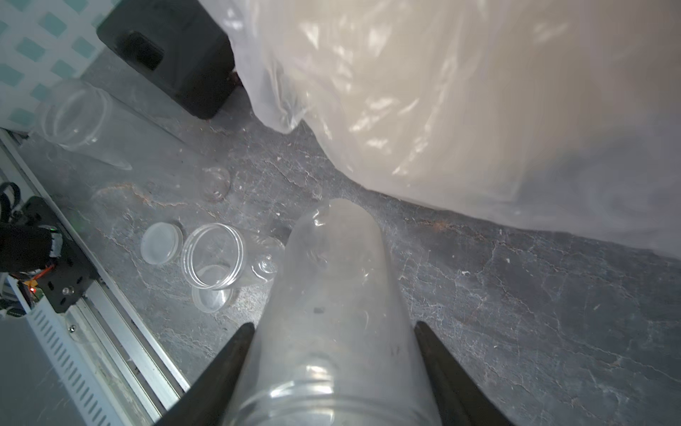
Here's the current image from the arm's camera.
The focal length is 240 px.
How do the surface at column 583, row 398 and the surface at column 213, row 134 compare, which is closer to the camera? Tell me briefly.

The surface at column 583, row 398, I think.

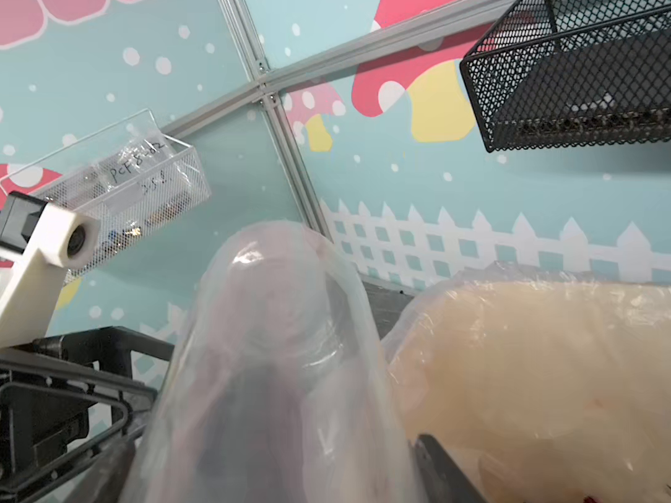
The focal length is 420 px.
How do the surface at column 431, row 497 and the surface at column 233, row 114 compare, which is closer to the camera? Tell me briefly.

The surface at column 431, row 497, I think.

